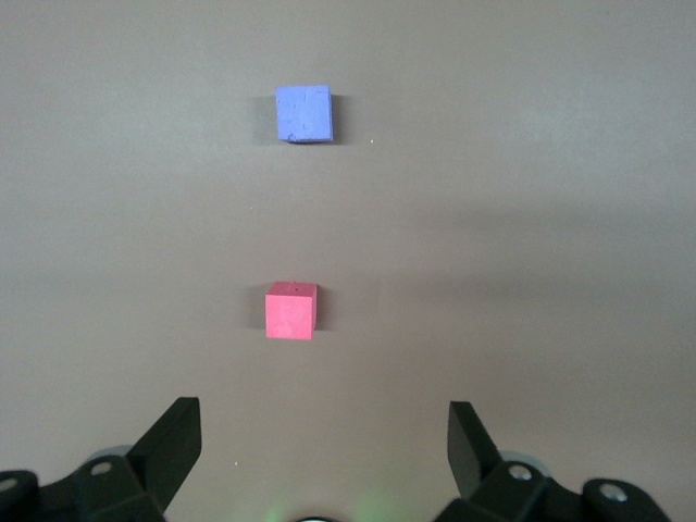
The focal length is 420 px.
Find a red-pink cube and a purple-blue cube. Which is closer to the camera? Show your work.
Red-pink cube: pixel (291, 312), depth ~ 54.4 cm
Purple-blue cube: pixel (302, 113), depth ~ 48.5 cm
Comparison: 48.5 < 54.4
Answer: purple-blue cube
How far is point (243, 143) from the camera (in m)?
0.549
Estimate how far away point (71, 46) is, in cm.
52.4
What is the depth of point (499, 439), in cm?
64.9
